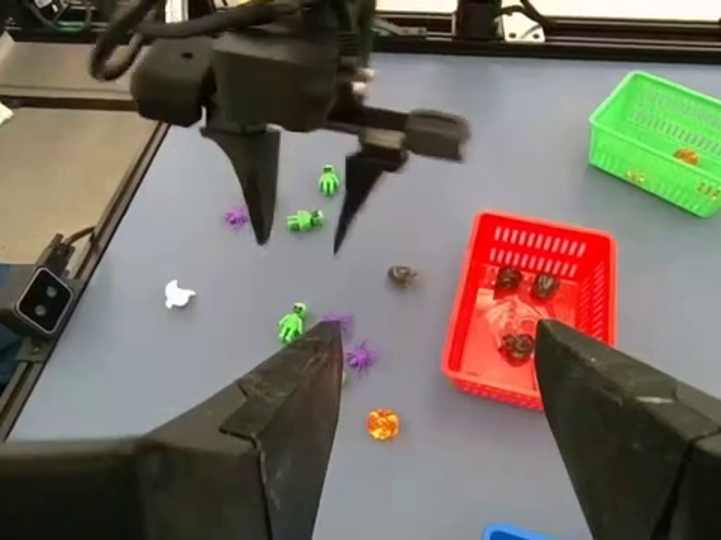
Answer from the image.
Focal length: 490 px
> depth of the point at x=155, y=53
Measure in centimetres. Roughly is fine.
26
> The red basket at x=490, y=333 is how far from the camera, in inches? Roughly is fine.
16
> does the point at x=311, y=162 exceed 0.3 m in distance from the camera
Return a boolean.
True
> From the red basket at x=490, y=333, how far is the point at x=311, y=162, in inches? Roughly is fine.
11
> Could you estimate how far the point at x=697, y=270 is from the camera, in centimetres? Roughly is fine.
42
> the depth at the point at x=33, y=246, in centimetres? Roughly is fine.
151
